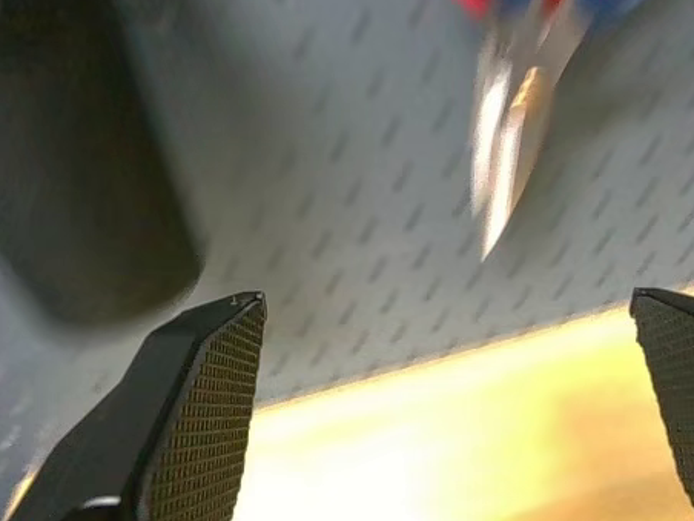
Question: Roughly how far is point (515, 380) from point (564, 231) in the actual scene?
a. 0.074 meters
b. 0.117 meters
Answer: a

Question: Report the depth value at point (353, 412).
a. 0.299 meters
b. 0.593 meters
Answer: a

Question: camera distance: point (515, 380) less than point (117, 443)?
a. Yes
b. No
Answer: b

